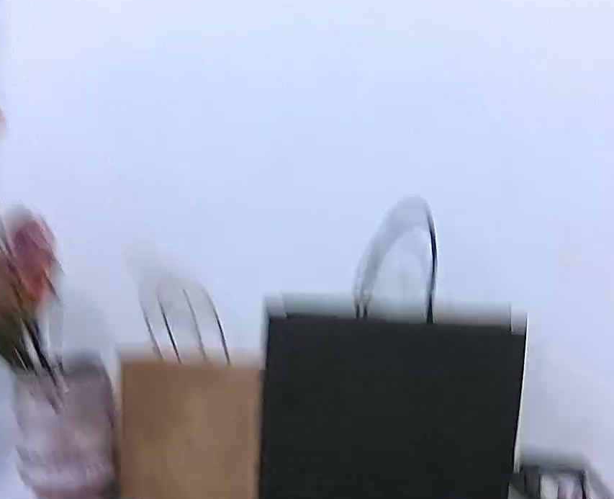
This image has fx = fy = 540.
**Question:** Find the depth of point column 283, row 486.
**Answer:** 49.6 cm from the camera.

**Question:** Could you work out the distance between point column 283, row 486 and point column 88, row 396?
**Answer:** Roughly 27.0 cm in a straight line.

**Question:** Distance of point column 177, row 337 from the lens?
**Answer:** I'd estimate 65.1 cm.

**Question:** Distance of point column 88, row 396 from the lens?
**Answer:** The camera is 59.5 cm from point column 88, row 396.

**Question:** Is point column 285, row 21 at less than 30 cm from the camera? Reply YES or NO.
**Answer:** NO

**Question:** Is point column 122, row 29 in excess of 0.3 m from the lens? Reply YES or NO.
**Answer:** YES

